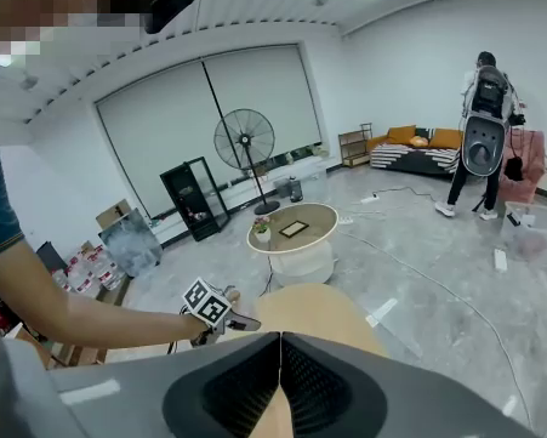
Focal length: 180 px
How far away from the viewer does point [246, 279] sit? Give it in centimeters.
approximately 153.9 centimeters
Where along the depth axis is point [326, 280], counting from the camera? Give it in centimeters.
approximately 123.9 centimeters
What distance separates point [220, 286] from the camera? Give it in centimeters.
approximately 156.5 centimeters
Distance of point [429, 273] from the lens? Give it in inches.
approximately 38.2 inches
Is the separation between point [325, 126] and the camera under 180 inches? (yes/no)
yes
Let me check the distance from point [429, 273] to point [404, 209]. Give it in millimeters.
approximately 960 millimeters
